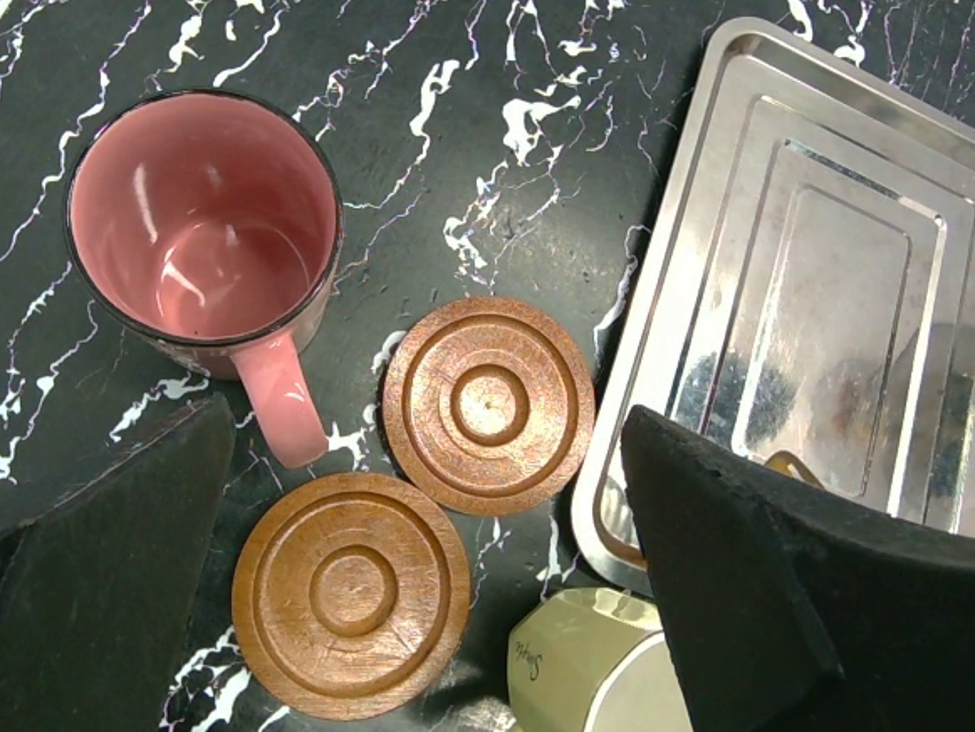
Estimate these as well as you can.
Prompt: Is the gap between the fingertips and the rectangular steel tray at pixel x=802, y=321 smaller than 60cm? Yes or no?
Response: yes

